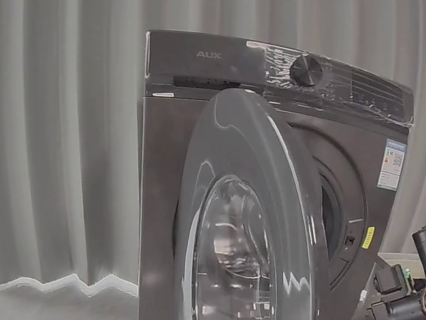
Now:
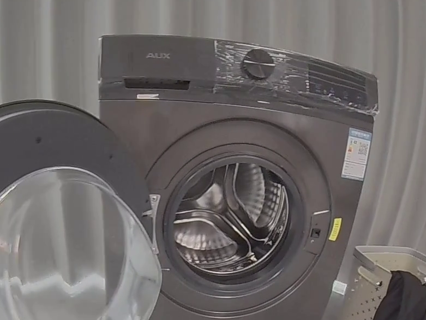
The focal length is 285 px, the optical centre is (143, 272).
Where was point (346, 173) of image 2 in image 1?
[381, 183]
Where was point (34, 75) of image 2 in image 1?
[57, 70]
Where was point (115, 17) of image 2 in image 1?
[143, 14]
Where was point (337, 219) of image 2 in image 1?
[371, 227]
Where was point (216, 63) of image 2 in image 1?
[266, 67]
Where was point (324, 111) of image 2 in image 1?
[364, 121]
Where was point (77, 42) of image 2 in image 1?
[103, 38]
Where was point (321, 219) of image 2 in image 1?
[355, 227]
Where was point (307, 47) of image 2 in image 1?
[332, 53]
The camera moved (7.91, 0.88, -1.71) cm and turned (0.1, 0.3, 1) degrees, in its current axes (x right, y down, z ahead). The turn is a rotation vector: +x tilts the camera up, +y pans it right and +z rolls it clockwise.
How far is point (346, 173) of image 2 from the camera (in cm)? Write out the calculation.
Same point in image 1: (381, 183)
Lens distortion: too large to triangulate
Estimated depth: about 52.5 cm
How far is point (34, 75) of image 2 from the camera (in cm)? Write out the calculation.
Same point in image 1: (57, 70)
Lens distortion: too large to triangulate
Estimated depth: about 88.5 cm
